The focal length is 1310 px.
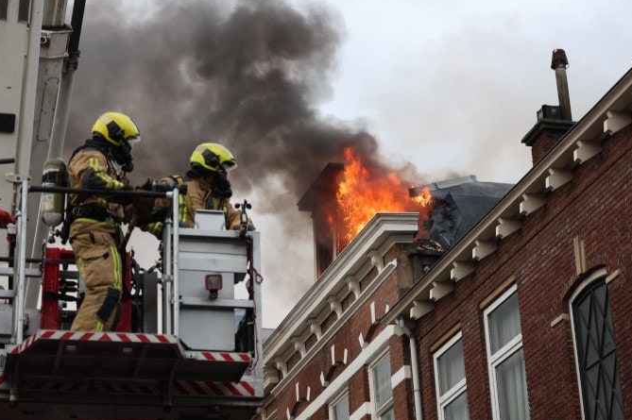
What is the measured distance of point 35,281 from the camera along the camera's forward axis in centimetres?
1168

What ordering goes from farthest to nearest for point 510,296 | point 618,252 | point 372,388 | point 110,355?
point 372,388 > point 510,296 > point 618,252 > point 110,355

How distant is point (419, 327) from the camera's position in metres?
19.7

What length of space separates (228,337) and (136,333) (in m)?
0.74

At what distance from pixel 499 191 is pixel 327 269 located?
4482 mm

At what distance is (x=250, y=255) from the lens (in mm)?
10243

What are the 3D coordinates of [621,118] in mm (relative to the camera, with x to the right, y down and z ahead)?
(3364, -1010, 14386)

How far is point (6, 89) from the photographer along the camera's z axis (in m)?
11.3

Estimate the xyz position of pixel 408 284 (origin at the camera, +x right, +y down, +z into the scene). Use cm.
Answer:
(144, 116, 2030)

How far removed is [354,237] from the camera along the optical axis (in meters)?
21.8

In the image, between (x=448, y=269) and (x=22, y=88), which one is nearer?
(x=22, y=88)

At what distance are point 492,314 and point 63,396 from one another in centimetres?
892

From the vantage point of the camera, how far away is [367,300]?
2141 cm

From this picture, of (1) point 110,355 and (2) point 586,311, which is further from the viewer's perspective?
(2) point 586,311

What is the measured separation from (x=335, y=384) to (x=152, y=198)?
12.5m

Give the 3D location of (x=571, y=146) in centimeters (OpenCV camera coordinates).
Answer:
(296, -73, 1512)

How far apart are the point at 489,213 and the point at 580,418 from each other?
3308 millimetres

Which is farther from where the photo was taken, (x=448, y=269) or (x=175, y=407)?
(x=448, y=269)

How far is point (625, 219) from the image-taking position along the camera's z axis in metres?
14.3

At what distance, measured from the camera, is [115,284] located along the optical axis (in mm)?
9955

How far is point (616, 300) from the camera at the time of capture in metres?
14.2

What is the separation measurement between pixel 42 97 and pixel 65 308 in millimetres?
2949

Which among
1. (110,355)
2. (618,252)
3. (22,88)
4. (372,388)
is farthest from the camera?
(372,388)
